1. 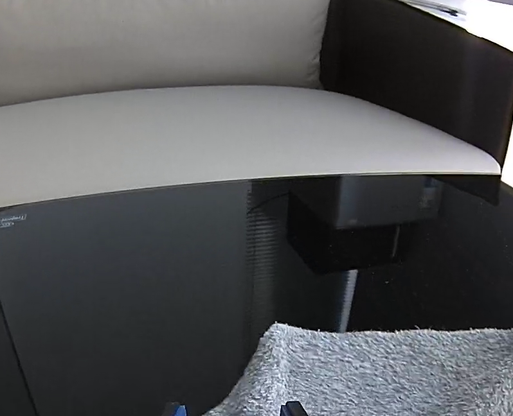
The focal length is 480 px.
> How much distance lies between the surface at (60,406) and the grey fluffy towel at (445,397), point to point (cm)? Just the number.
18.3
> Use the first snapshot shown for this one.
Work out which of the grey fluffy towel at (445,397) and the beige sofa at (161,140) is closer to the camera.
grey fluffy towel
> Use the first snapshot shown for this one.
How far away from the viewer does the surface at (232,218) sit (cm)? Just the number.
37.1
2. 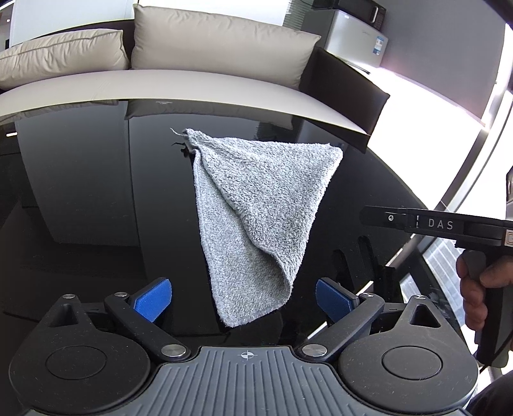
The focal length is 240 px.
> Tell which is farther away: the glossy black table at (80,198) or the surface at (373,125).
surface at (373,125)
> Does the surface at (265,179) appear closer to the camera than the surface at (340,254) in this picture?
nope
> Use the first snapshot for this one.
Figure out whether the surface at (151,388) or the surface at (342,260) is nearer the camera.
surface at (151,388)
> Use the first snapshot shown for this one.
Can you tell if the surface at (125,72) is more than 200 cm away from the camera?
nope
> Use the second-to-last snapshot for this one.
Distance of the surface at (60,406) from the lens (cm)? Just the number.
19.5
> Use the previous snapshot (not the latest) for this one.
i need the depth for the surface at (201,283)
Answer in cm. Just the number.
29.0
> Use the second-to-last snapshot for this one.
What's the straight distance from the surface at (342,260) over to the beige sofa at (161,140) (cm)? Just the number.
42.3
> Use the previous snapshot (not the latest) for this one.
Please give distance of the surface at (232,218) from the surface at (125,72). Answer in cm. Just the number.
78.5
